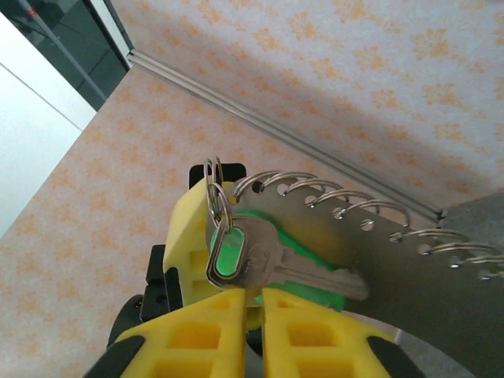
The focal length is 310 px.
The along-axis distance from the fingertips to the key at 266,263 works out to 2.6 cm.
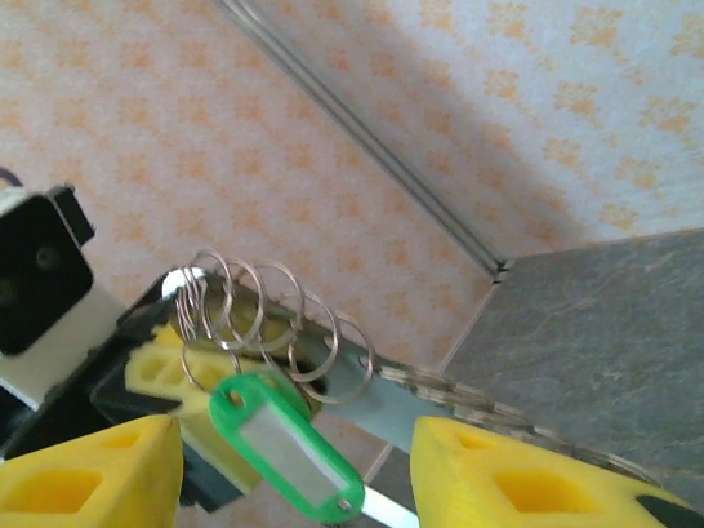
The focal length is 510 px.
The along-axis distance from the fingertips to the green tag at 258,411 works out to 2.9 cm.
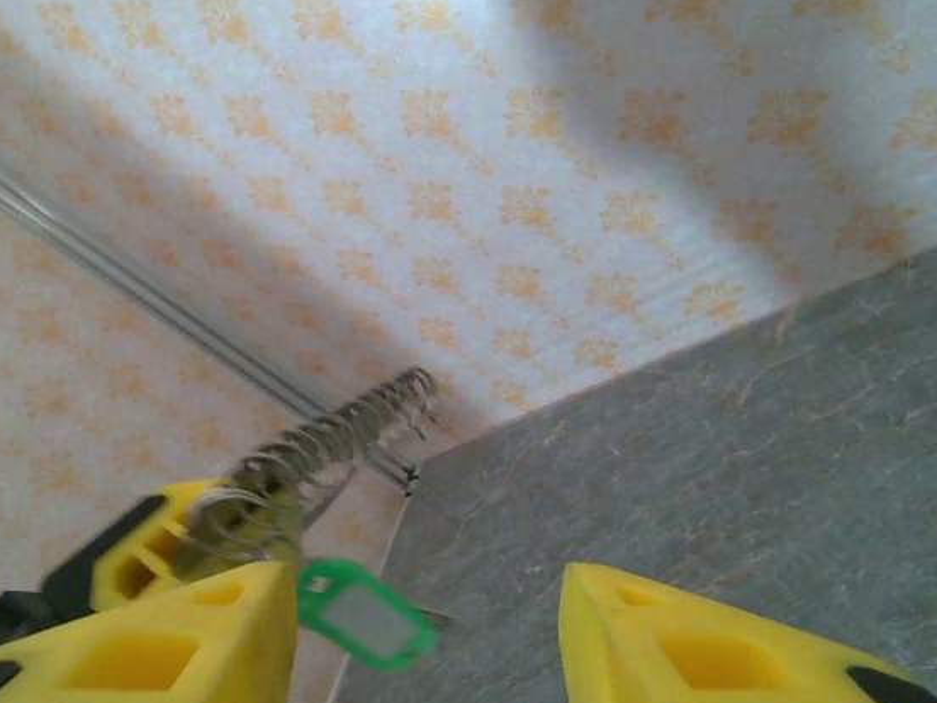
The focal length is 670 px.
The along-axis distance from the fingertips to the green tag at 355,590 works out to 6.6 cm.
